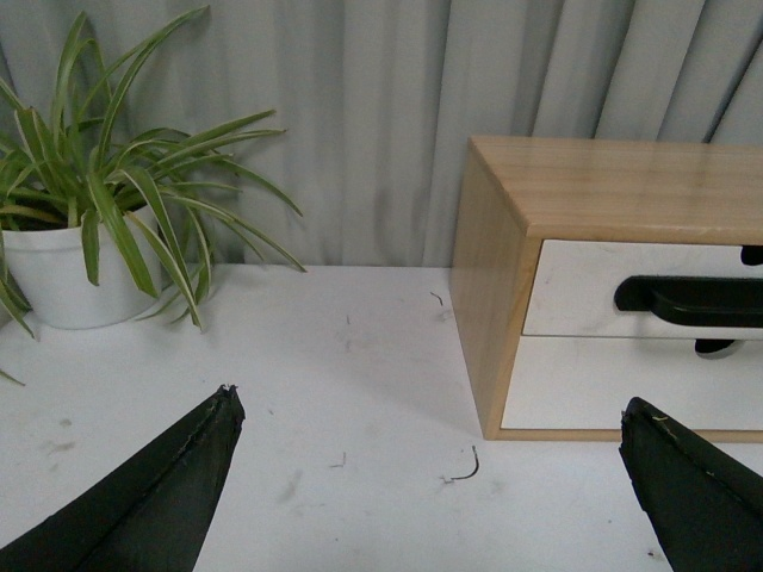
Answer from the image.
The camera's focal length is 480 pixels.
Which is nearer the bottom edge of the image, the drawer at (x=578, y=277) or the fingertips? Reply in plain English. The fingertips are closer to the bottom edge than the drawer at (x=578, y=277).
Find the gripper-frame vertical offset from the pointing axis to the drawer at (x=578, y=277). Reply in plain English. The gripper should go 3.5 inches down.
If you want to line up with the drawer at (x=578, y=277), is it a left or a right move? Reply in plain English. Looks like right.
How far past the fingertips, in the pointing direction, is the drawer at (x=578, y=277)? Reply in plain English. Looks like 8.7 inches.
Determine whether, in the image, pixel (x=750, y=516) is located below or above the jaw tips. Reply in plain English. In the image, pixel (x=750, y=516) is below the jaw tips.
